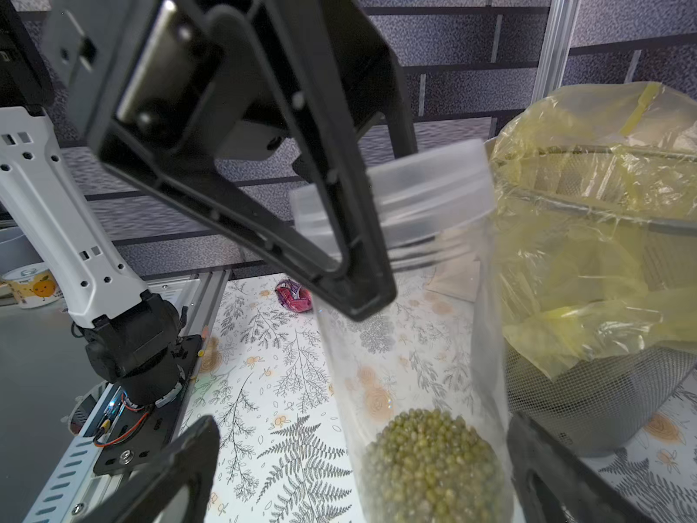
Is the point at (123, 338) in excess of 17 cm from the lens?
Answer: Yes
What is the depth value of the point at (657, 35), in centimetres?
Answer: Approx. 43.4 cm
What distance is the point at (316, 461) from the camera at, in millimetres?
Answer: Approx. 337 mm
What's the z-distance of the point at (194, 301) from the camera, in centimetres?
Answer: Approx. 60.2 cm
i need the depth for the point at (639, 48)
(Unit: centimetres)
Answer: Approx. 45.9 cm
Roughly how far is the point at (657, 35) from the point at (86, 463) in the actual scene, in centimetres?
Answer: Approx. 96.1 cm
